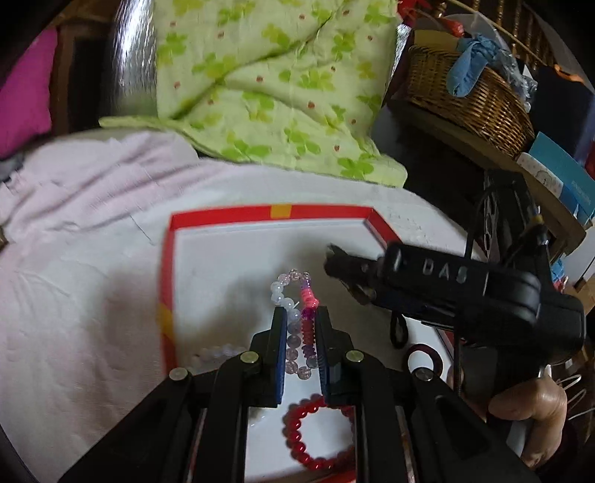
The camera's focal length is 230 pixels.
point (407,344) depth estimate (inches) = 7.7
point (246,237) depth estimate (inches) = 9.7
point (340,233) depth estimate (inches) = 11.5
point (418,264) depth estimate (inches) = 3.6
